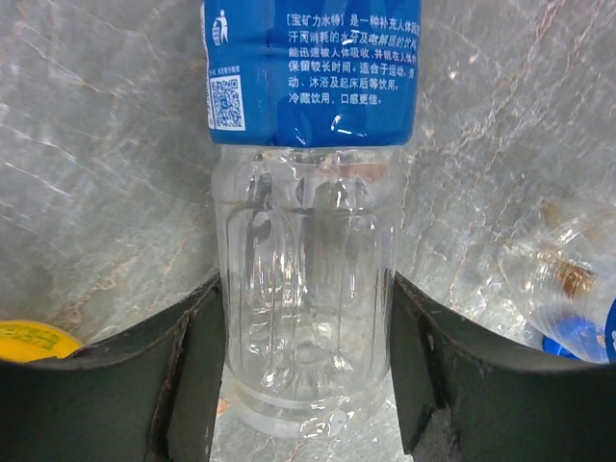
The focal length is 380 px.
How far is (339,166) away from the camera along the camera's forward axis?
0.336 feet

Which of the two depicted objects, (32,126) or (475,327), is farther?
(32,126)

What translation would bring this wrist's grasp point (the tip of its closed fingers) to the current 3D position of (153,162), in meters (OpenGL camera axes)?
(-0.065, 0.049, -0.007)

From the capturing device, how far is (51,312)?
16.9 centimetres

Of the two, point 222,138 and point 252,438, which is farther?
point 252,438

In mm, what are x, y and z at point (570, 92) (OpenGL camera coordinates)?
(115, 63, -168)

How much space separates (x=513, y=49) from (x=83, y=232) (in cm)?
20.1

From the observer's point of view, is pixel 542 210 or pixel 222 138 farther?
pixel 542 210

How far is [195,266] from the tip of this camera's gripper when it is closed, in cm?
5.6

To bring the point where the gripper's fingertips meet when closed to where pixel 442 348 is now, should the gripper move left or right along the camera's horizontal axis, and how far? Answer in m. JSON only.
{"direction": "right", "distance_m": 0.030}

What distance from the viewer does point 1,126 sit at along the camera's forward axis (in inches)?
5.77

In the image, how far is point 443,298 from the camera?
189mm

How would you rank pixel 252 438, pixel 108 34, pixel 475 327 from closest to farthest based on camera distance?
1. pixel 475 327
2. pixel 108 34
3. pixel 252 438

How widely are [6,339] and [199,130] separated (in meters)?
0.115

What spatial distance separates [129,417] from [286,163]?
0.068m

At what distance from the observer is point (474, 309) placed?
19.3 cm

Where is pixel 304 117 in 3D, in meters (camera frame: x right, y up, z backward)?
(-0.002, 0.028, -0.093)

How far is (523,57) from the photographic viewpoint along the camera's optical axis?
0.161 metres

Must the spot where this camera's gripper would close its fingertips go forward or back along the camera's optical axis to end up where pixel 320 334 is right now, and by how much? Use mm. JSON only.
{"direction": "back", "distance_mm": 33}

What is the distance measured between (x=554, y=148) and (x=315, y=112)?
139 millimetres

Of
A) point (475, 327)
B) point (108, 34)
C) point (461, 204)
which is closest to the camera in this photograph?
point (475, 327)

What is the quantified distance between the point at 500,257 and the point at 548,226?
0.028m

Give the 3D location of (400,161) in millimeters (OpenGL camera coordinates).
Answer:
(39, 31, -168)

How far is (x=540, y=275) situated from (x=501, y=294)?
0.021m

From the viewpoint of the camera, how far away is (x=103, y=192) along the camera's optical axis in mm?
158

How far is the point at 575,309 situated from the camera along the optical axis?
19.8 cm

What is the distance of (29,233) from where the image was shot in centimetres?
15.9
